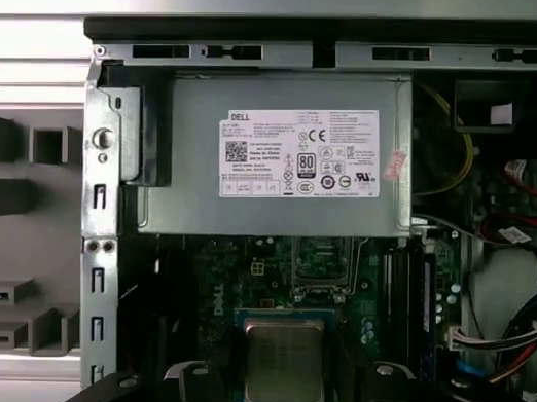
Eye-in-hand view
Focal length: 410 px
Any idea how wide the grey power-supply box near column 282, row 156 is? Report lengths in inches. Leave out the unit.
3.1
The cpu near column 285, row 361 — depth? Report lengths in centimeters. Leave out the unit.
14.7
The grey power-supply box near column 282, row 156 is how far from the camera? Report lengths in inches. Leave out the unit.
7.8
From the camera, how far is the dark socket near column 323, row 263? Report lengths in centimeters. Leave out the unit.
34.0
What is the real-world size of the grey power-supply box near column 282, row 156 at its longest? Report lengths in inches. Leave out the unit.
4.6
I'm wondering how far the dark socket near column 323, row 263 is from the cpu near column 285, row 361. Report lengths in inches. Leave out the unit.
7.8
